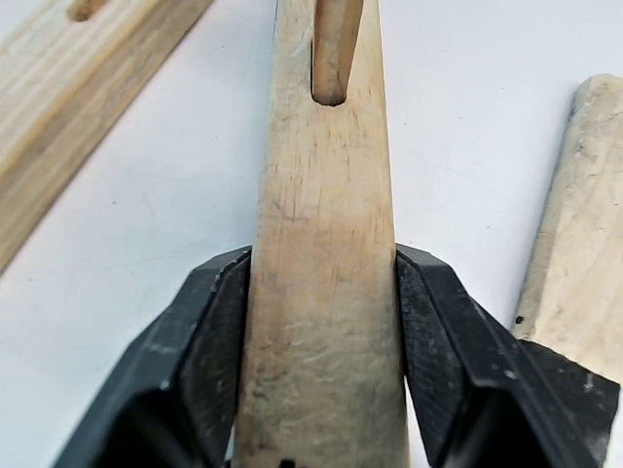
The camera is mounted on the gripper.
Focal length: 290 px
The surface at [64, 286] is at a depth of 10.1 cm.
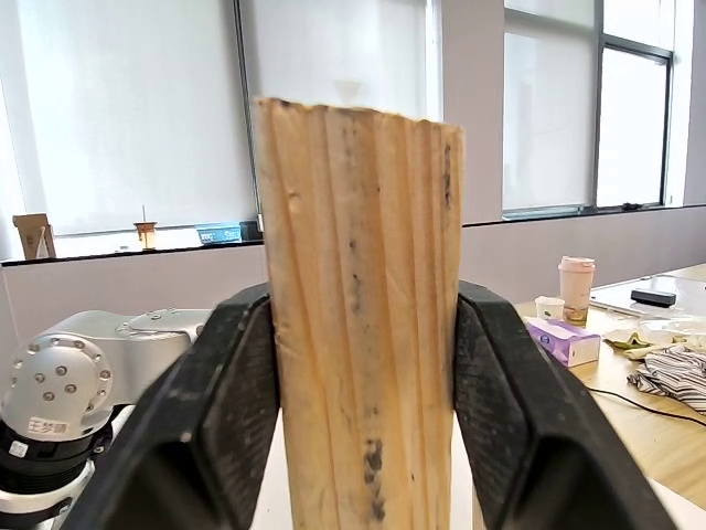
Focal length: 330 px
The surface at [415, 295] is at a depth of 7.4 cm.
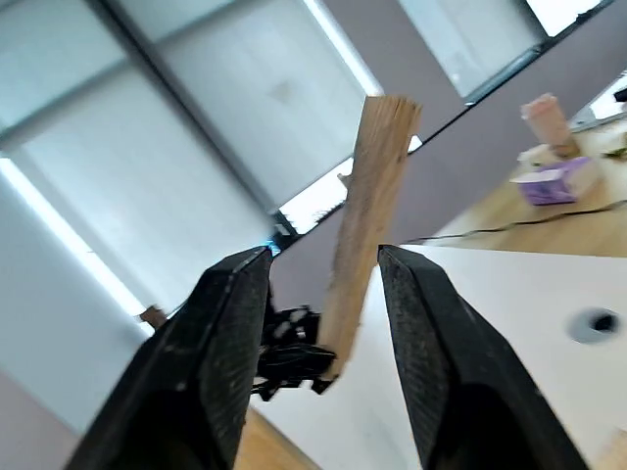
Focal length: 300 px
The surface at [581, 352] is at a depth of 33.1 cm.
